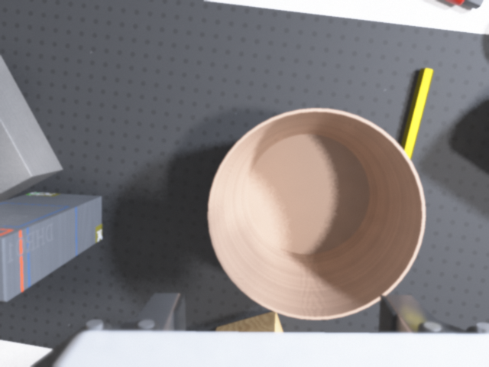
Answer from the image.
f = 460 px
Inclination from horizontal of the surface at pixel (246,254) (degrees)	78
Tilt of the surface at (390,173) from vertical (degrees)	12
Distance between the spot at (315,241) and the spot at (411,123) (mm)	90
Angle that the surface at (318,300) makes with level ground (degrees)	82
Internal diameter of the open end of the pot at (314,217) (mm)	100
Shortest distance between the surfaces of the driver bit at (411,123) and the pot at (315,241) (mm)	16
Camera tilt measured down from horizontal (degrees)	81
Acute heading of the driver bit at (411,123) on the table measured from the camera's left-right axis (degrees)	79
